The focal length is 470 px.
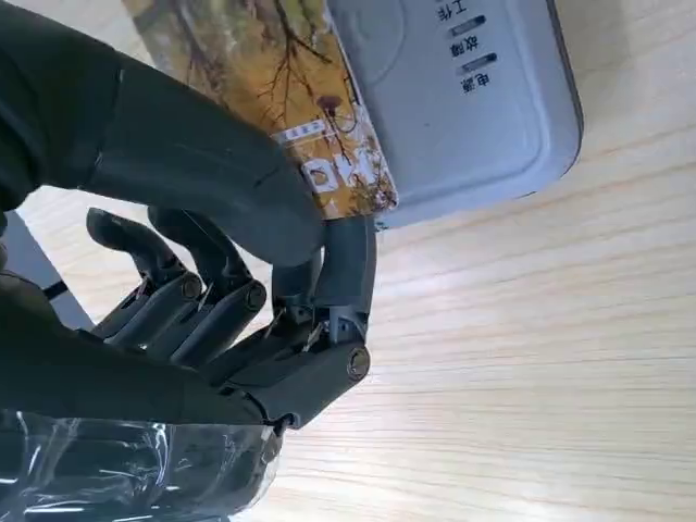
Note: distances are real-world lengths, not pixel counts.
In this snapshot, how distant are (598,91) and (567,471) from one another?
0.451 feet

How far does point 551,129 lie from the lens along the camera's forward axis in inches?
4.02

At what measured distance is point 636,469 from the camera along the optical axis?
16.3 centimetres

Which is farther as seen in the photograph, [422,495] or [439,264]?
[422,495]

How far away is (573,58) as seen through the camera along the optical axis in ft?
0.367

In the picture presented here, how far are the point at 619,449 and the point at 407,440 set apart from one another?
0.272ft

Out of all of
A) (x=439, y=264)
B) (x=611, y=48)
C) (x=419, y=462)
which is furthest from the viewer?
(x=419, y=462)

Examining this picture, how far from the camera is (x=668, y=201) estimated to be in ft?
0.388

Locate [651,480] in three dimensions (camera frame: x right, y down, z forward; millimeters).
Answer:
(104, 75, 163)

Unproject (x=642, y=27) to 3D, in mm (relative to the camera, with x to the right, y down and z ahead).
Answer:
(63, -50, 104)

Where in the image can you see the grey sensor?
(477, 109)

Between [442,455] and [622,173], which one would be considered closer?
[622,173]

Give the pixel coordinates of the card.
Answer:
(303, 109)

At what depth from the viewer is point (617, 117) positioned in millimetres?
114

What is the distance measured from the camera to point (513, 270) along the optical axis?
14.6 cm

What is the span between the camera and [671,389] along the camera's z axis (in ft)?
0.471

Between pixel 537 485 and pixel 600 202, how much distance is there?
0.403ft

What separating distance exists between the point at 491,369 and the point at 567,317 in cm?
3.6

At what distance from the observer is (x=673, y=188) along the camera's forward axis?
11.6cm
